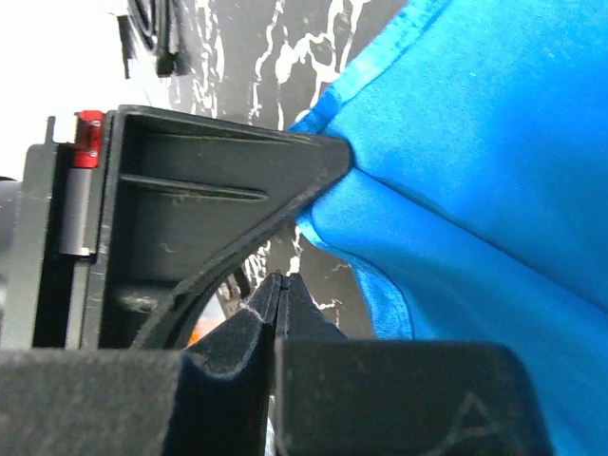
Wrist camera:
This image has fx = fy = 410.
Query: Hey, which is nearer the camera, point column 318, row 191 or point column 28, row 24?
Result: Between point column 318, row 191 and point column 28, row 24, the lens is nearest to point column 318, row 191.
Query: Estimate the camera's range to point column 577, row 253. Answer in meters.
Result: Point column 577, row 253 sits 0.094 m from the camera.
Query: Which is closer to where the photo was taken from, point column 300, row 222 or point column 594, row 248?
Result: From the camera's viewpoint, the closer of point column 300, row 222 and point column 594, row 248 is point column 594, row 248.
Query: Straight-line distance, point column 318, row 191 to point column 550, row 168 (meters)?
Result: The direct distance between point column 318, row 191 and point column 550, row 168 works out to 0.072 m.
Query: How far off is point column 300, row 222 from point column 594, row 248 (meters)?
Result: The direct distance between point column 594, row 248 and point column 300, row 222 works out to 0.097 m.
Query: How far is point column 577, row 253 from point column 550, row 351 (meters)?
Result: The estimated distance from point column 550, row 351 to point column 577, row 253 is 0.027 m.
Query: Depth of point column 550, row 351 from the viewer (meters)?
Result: Point column 550, row 351 lies at roughly 0.102 m from the camera.
